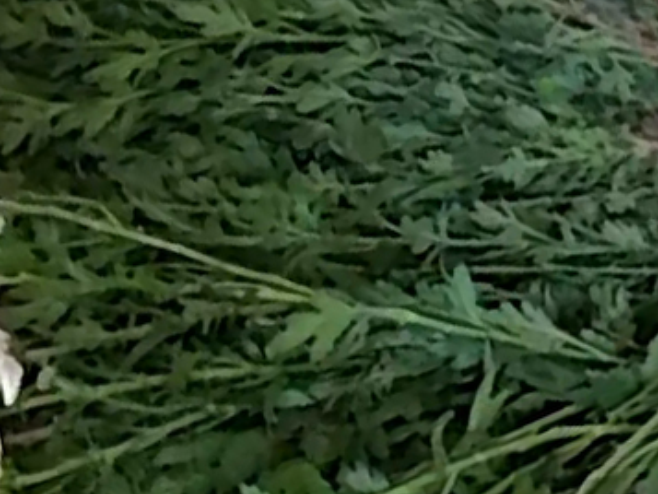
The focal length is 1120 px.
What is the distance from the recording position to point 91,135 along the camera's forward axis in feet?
2.094

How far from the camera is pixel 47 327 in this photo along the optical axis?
52.3 cm

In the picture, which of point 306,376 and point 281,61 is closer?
point 306,376

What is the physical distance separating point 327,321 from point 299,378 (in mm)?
42

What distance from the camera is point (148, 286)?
21.12 inches

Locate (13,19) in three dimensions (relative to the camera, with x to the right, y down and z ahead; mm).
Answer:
(-182, -132, 642)

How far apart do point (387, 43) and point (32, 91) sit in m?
0.248

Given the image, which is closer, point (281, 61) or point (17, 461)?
point (17, 461)

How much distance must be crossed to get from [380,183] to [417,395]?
15.2cm

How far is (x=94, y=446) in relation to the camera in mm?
497

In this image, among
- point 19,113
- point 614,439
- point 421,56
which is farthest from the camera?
point 421,56

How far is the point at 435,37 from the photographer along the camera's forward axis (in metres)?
0.783

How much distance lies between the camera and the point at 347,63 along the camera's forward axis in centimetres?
72.7

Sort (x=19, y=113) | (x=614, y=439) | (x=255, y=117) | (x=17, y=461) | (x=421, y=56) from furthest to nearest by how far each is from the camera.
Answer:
(x=421, y=56) > (x=255, y=117) > (x=19, y=113) > (x=614, y=439) > (x=17, y=461)

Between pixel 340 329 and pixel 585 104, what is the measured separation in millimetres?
392

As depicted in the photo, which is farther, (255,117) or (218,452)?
(255,117)

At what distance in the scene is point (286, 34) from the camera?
0.731 metres

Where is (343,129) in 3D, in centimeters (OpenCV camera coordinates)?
(0.9, -7.6, 71.7)

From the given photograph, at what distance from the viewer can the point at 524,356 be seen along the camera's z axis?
59.3 cm

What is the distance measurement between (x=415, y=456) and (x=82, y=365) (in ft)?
0.545

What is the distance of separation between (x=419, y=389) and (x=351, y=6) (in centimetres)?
29.9

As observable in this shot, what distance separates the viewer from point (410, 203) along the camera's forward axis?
2.222 feet

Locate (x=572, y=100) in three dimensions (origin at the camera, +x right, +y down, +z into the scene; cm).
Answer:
(18.5, -11.1, 84.2)
